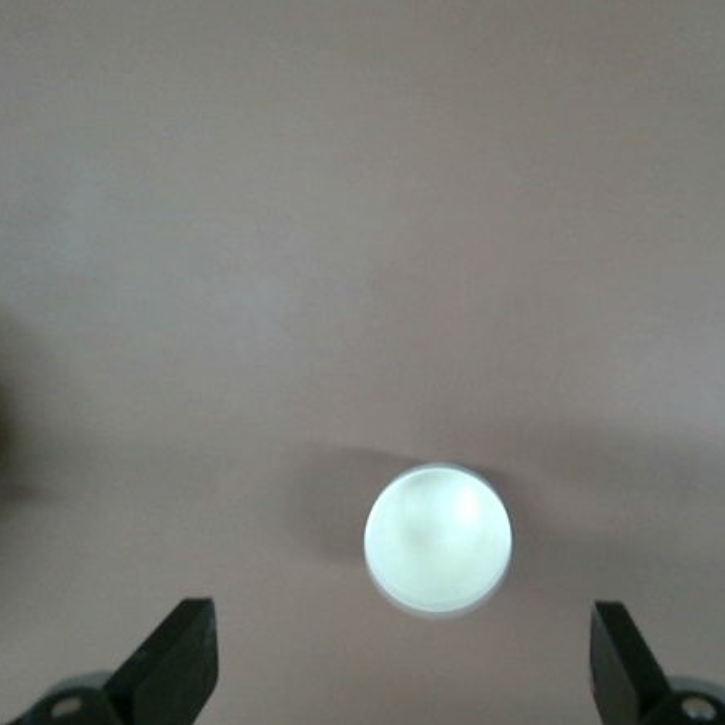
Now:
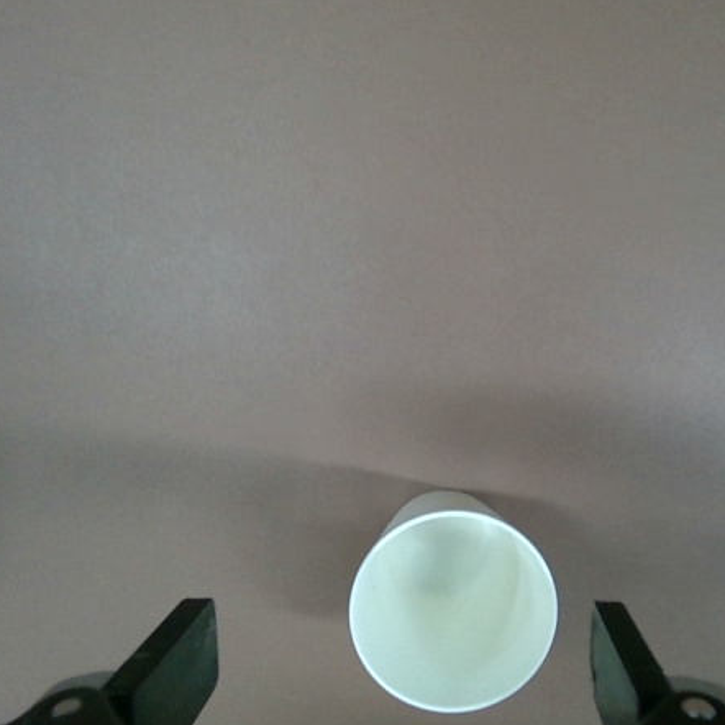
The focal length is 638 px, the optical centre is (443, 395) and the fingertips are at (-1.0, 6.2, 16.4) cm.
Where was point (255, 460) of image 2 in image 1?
[291, 444]
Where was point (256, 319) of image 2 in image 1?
[291, 338]
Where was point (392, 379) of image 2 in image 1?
[396, 382]
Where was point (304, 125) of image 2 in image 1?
[323, 194]
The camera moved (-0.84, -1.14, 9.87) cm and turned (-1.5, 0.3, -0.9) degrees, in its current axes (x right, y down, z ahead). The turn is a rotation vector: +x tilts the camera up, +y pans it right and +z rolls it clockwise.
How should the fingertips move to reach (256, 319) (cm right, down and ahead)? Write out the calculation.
In image 1: (291, 338)
Lens distortion: small
Corrected for the turn = (291, 338) rotated by (1.5, -0.3, 0.9) degrees = (288, 319)
Shift in x = 288 − 256 = 32 px
Pixels from centre = 288 − 443 = -155 px
Depth = (focal length × move right − pixels from centre × move ahead) ÷ shift = (638 × (-0.84) − (-155) × 9.87) ÷ 32 = (-535.92 − (-1529.85)) ÷ 32 = 993.93 ÷ 32 = 31.1 cm
Right of the camera = (x − centre x) × depth ÷ focal length = (256 − 443) × 31.1 ÷ 638 = -9.1 cm
Down from the camera = (y − centre y) × depth ÷ focal length = (319 − 395) × 31.1 ÷ 638 = -3.7 cm
From the fingertips = (right, down, depth) − fingertips = (-9.1, -3.7, 31.1) − (-1.0, 6.2, 16.4) = (-8.1, -9.9, 14.7) cm
If I closed now, would that point be between the fingertips? no
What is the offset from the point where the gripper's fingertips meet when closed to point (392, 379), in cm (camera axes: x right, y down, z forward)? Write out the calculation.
In image 1: (396, 382)
Lens distortion: small
Corrected for the turn = (396, 382) rotated by (1.5, -0.3, 0.9) degrees = (393, 365)
Shift in y = 365 − 379 = -14 px
Pixels from centre = 365 − 395 = -30 px
Depth = (focal length × move down − pixels from centre × move ahead) ÷ shift = (638 × (-1.14) − (-30) × 9.87) ÷ (-14) = (-727.32 − (-296.1)) ÷ (-14) = -431.22 ÷ (-14) = 30.8 cm
Right of the camera = (x − centre x) × depth ÷ focal length = (392 − 443) × 30.8 ÷ 638 = -2.5 cm
Down from the camera = (y − centre y) × depth ÷ focal length = (379 − 395) × 30.8 ÷ 638 = -0.8 cm
From the fingertips = (right, down, depth) − fingertips = (-2.5, -0.8, 30.8) − (-1.0, 6.2, 16.4) = (-1.5, -7.0, 14.4) cm
If I closed now, would that point be between the fingertips? no
